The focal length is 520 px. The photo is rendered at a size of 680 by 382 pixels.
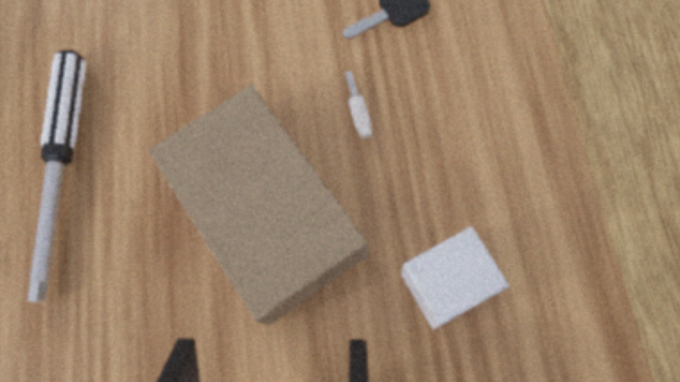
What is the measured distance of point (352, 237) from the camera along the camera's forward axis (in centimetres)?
24.4

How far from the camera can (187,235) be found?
28.5 centimetres

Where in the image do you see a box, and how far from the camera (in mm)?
(259, 205), 252 mm

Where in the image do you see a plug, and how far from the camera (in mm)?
(357, 110), 290 mm

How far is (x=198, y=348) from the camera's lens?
0.872 ft

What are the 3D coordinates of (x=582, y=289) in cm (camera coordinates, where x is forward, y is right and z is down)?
(25.9, 12.2, 5.0)

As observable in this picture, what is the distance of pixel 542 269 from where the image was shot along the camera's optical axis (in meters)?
0.264

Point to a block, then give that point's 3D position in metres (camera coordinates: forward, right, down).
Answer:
(453,277), at (0.234, 0.051, 0.039)

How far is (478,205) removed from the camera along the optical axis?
277 mm

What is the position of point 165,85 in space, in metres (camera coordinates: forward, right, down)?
(0.314, -0.102, -0.062)

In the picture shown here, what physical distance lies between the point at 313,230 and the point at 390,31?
138mm

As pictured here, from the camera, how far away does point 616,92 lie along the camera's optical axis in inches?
37.14

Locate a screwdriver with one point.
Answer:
(56, 158)

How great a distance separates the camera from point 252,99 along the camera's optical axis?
0.885 feet

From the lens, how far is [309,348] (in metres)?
0.261

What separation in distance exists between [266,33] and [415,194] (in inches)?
5.28
